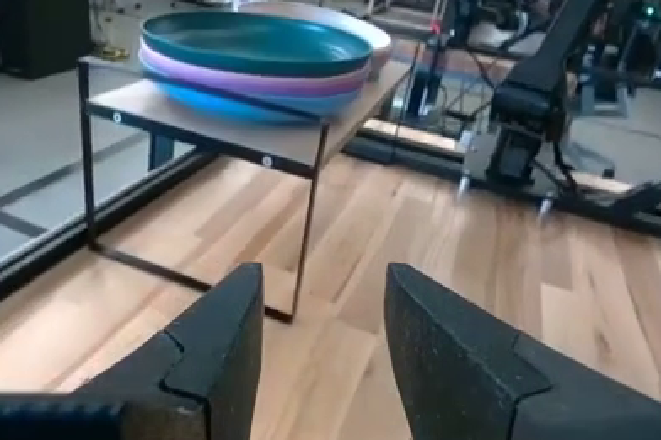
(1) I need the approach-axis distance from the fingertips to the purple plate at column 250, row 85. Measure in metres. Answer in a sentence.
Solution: The axial distance from the jaws to the purple plate at column 250, row 85 is 0.296 metres.
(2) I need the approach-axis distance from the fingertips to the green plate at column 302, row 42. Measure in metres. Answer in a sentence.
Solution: The axial distance from the jaws to the green plate at column 302, row 42 is 0.438 metres.
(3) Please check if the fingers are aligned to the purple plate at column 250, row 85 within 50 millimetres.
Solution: yes
